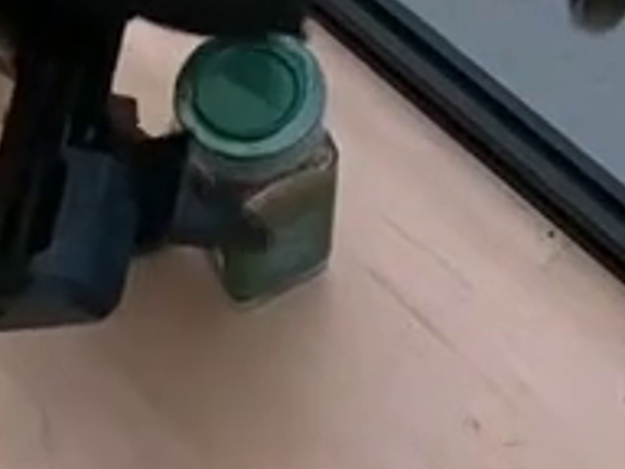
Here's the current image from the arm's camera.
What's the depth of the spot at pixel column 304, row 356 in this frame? approx. 391 mm
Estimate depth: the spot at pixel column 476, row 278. approx. 406 mm
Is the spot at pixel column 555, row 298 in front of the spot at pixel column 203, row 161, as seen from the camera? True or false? false
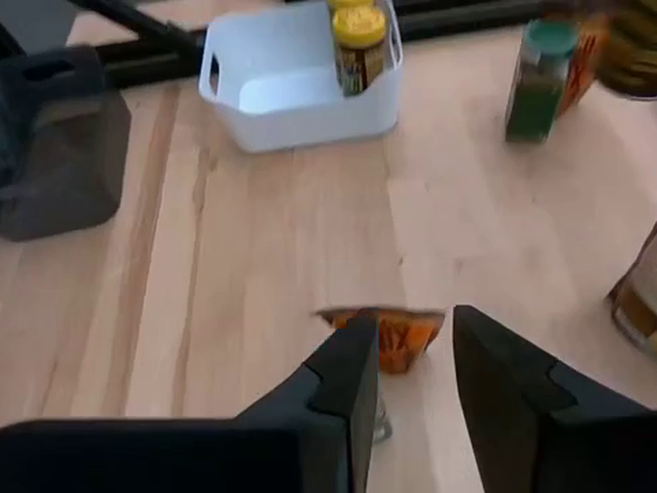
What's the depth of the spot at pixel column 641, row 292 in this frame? approx. 290 mm
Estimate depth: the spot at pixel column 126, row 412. approx. 366 mm
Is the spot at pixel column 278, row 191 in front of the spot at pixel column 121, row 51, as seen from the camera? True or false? true
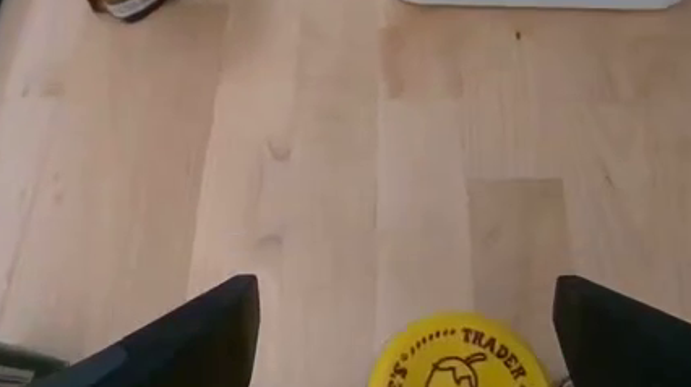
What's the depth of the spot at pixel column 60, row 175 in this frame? approx. 297 mm
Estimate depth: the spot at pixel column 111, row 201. approx. 287 mm
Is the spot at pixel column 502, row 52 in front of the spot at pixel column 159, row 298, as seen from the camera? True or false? false
